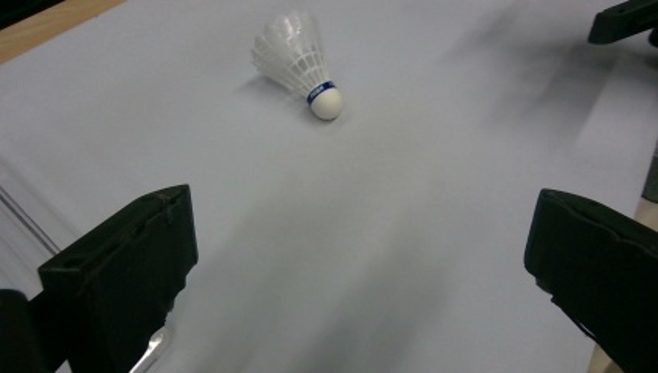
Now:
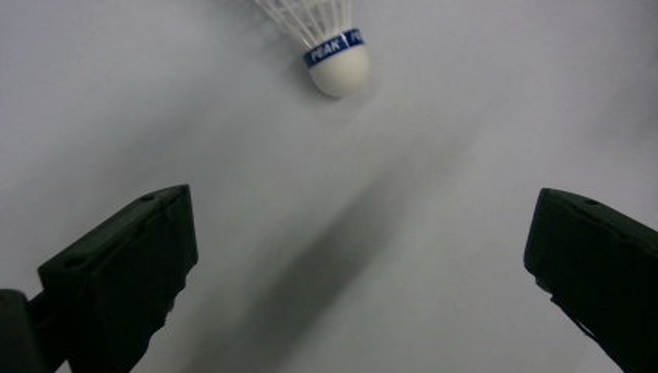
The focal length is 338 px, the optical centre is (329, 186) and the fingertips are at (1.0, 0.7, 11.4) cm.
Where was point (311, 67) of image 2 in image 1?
[311, 102]
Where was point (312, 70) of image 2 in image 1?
[311, 103]
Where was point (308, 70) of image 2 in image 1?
[309, 106]
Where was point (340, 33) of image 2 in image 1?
[323, 83]
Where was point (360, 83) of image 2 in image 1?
[340, 109]
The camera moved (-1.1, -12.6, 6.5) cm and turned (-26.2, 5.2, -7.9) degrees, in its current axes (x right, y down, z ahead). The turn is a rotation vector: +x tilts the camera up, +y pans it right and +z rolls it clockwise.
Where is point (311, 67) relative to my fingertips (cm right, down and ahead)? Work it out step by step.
Match in image 1: (311, 102)
Lens distortion: small
With the camera's turn undone = (311, 102) rotated by (26.2, -5.2, 7.9) degrees = (298, -106)
Parallax in y = -106 - 67 = -173 px
Pixels from centre = -106 - 186 = -292 px
Depth = (focal length * move down - pixels from centre * move ahead) / parallax = (338 * (-12.6) - (-292) * 6.5) / (-173) = (-4258.8 - (-1898)) / (-173) = -2360.8 / (-173) = 13.6 cm
Right of the camera = (x - centre x) * depth / focal length = (311 - 329) * 13.6 / 338 = -0.7 cm
Down from the camera = (y - centre y) * depth / focal length = (67 - 186) * 13.6 / 338 = -4.8 cm
From the fingertips = (right, down, depth) - fingertips = (-0.7, -4.8, 13.6) - (1.0, 0.7, 11.4) = (-1.7, -5.5, 2.2) cm
Between the fingers? no
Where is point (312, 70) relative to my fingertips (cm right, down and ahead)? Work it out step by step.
Match in image 1: (311, 103)
Lens distortion: small
With the camera's turn undone = (311, 103) rotated by (26.2, -5.2, 7.9) degrees = (298, -104)
Parallax in y = -104 - 70 = -174 px
Pixels from centre = -104 - 186 = -290 px
Depth = (focal length * move down - pixels from centre * move ahead) / parallax = (338 * (-12.6) - (-290) * 6.5) / (-174) = (-4258.8 - (-1885)) / (-174) = -2373.8 / (-174) = 13.6 cm
Right of the camera = (x - centre x) * depth / focal length = (312 - 329) * 13.6 / 338 = -0.7 cm
Down from the camera = (y - centre y) * depth / focal length = (70 - 186) * 13.6 / 338 = -4.7 cm
From the fingertips = (right, down, depth) - fingertips = (-0.7, -4.7, 13.6) - (1.0, 0.7, 11.4) = (-1.7, -5.4, 2.2) cm
Between the fingers? no
